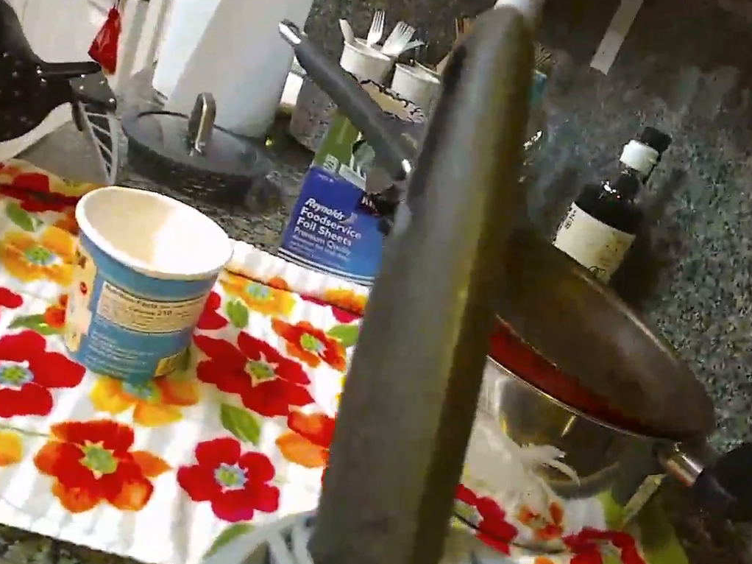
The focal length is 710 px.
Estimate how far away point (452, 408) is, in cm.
9.0
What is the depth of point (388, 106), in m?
1.004
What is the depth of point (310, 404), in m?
0.456
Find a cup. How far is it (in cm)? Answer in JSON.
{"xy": [131, 275], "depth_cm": 36.3}
